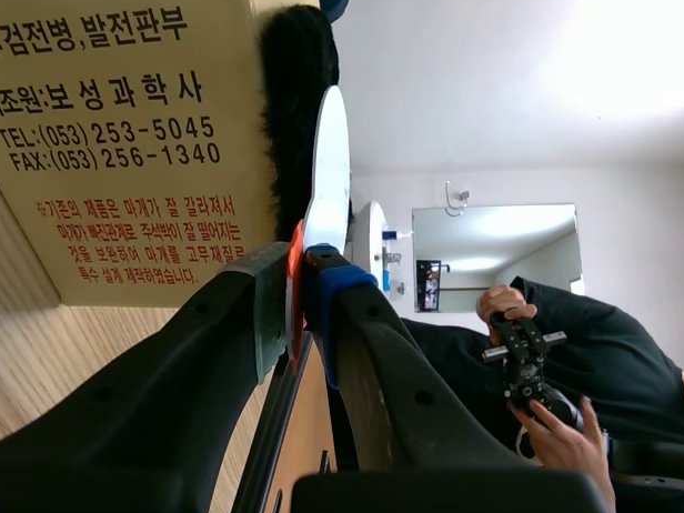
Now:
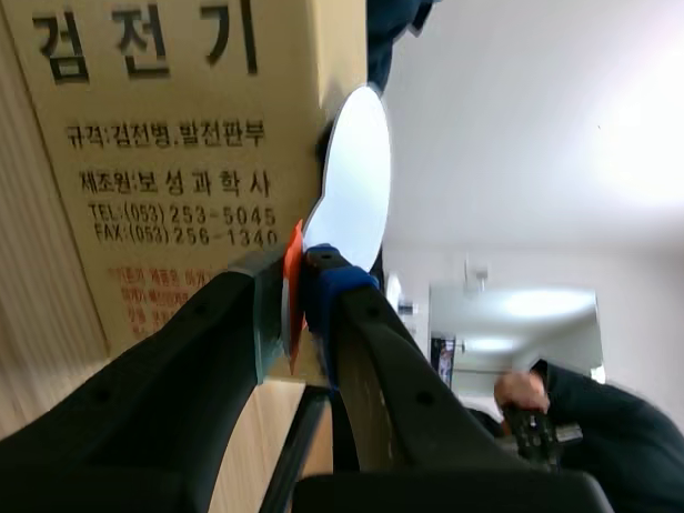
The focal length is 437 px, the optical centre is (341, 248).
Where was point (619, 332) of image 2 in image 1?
[596, 243]
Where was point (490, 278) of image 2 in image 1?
[471, 198]
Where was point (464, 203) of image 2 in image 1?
[443, 124]
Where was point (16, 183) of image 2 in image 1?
out of view
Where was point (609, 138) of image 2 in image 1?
[590, 43]
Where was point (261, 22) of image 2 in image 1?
out of view
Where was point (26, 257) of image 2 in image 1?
out of view
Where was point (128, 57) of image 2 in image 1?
out of view
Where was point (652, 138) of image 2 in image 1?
[635, 40]
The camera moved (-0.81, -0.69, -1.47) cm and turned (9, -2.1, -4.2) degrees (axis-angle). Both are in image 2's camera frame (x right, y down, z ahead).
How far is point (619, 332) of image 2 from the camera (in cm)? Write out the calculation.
Match in image 1: (596, 243)
Lens distortion: small
Without the rotation = (596, 243) rotated by (-9, 2.1, 4.2) degrees = (619, 333)
Parallax in y = 333 - 332 = 1 px, too small to triangulate
Depth ≈ 220.7 cm
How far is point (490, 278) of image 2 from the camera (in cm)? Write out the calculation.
Match in image 1: (471, 198)
Lens distortion: small
Without the rotation = (471, 198) rotated by (-9, 2.1, 4.2) degrees = (489, 277)
Parallax in x = 489 - 490 = -1 px, too small to triangulate
Depth ≈ 244.2 cm
